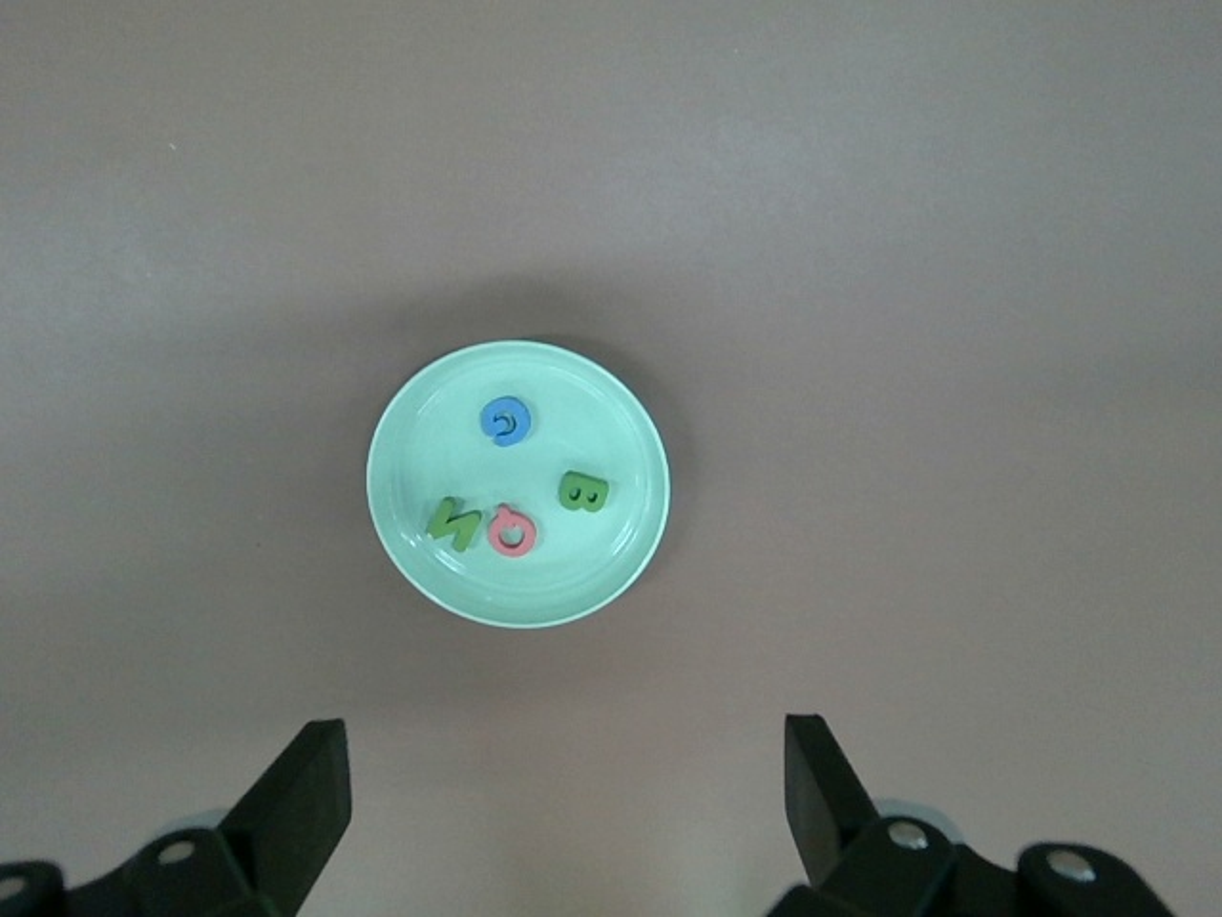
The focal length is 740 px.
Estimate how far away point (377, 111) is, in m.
0.442
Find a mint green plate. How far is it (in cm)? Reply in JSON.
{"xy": [434, 453], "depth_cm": 49.9}
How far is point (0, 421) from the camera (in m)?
0.497
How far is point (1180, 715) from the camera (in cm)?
55.7
